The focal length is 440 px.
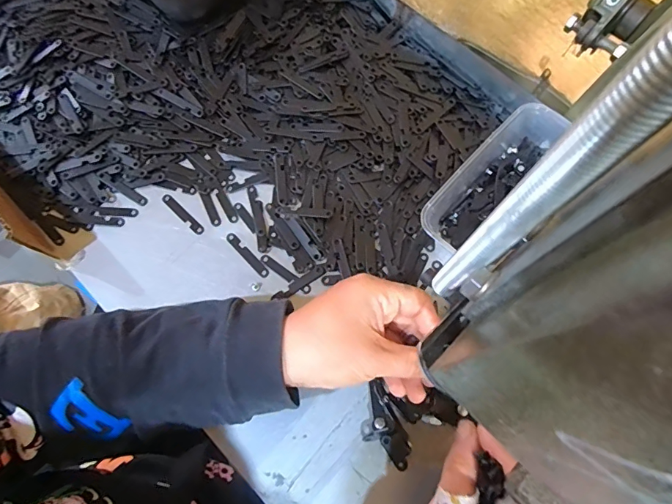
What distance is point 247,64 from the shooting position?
1.430 ft

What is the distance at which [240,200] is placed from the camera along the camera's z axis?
1.323 feet

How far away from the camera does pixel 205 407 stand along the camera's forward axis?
28.6 cm

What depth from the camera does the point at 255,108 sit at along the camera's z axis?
427 millimetres

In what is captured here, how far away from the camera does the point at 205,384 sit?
0.269 m

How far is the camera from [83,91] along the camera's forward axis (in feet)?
1.401

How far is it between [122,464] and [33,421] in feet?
0.667

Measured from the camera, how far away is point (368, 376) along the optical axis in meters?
0.279

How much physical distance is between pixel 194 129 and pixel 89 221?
0.128m

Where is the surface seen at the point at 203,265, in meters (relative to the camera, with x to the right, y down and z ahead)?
(-0.117, 0.012, 0.386)

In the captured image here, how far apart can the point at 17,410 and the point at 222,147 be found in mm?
262

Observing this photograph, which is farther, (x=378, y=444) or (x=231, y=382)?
(x=378, y=444)

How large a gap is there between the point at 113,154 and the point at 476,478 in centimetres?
39.9

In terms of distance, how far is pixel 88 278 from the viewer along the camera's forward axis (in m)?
0.383

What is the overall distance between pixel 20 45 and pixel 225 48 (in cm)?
20.5

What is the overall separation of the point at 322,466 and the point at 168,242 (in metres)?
0.228

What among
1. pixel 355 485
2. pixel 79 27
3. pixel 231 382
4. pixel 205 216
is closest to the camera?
pixel 231 382

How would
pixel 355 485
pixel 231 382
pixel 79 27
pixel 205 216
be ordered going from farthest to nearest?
pixel 79 27 → pixel 205 216 → pixel 355 485 → pixel 231 382

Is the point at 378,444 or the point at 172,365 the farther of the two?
the point at 378,444

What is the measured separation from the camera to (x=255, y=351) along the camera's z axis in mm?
271

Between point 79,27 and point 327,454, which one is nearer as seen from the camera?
point 327,454

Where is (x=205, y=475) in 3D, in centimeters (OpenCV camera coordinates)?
(-12.8, 21.9, 42.9)

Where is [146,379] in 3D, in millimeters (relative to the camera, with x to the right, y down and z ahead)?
(-117, 79, 272)
